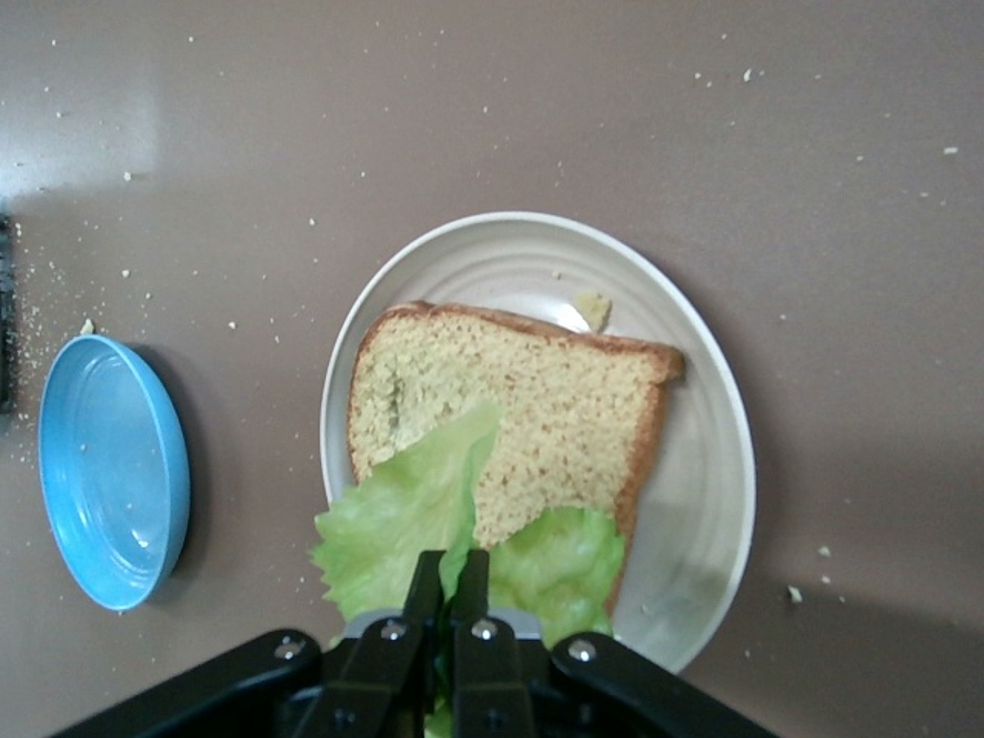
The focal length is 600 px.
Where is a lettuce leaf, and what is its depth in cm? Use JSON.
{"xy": [411, 508], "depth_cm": 17.0}
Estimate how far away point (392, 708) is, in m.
0.092
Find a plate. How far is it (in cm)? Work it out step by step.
Location: (111, 442)
Edges: (95, 335), (134, 606)
Apparent size = √((134 - 95)² + (606 - 335)²) = 274 px
Physical size ≈ 19.1 cm
Depth = focal length · physical size / apparent size = 600 · 19.1 / 274 = 41.8 cm
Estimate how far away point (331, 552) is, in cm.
17.1
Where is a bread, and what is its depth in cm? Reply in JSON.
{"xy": [581, 395], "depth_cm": 22.0}
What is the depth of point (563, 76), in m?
0.243
